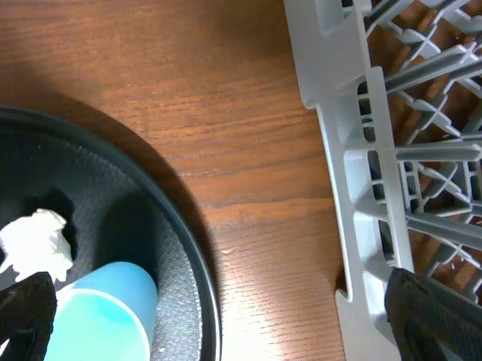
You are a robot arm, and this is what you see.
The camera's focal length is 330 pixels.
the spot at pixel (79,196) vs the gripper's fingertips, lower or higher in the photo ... Higher.
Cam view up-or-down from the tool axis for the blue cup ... Down.
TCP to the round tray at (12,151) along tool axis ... 173 millimetres.
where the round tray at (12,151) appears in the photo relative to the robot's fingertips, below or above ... Above.
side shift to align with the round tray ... Left by 168 millimetres.
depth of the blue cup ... 263 millimetres.
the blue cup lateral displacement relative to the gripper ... Left by 93 millimetres.
